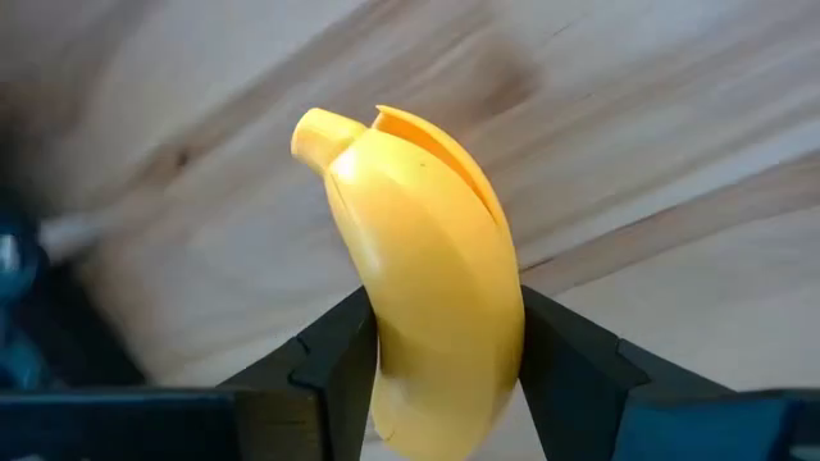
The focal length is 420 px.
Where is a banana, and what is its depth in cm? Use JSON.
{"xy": [419, 218], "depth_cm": 8.0}
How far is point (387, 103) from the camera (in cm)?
11.9
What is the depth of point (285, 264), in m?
0.14
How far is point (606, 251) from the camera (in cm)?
12.1
